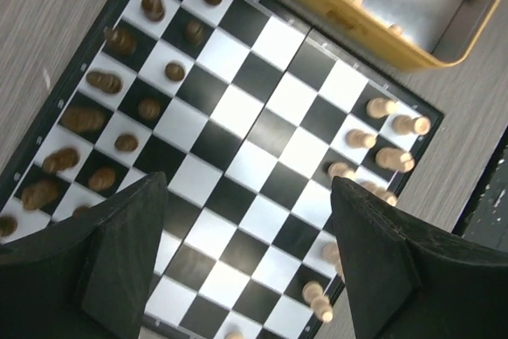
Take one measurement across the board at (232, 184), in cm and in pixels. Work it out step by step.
Actual size ≈ 24.8 cm
Endpoints: (60, 79), (328, 242)
Apparent size = √((328 − 60)² + (242 − 79)²) = 314 px
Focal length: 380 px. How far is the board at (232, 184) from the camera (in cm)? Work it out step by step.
Distance from the camera = focal length × actual size / apparent size = 380 × 24.8 / 314 = 30.0 cm
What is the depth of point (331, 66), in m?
0.309
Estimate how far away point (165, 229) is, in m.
0.298
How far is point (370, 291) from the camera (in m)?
0.100
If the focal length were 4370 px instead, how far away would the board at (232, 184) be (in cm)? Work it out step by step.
Distance from the camera = focal length × actual size / apparent size = 4370 × 24.8 / 314 = 345.1 cm
